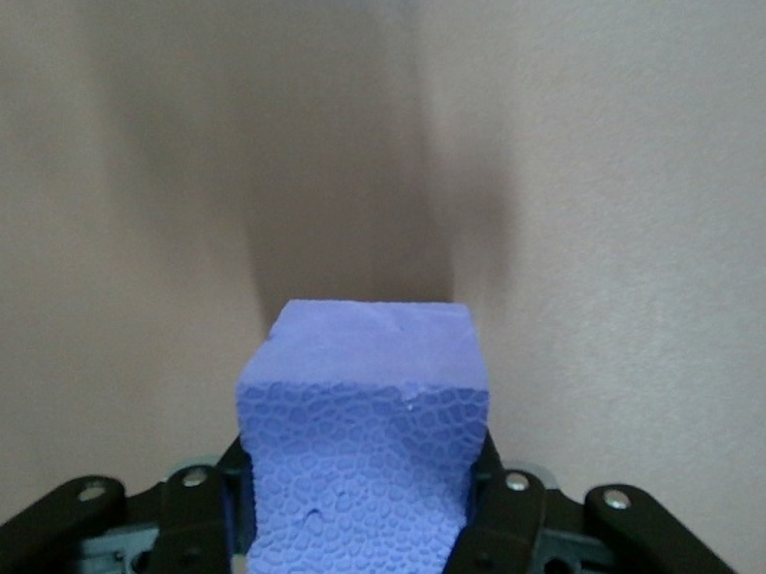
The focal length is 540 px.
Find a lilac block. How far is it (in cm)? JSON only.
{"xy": [362, 396], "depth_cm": 12.0}
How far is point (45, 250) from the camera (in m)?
0.211
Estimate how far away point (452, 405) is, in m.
0.120
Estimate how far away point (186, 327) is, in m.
0.210
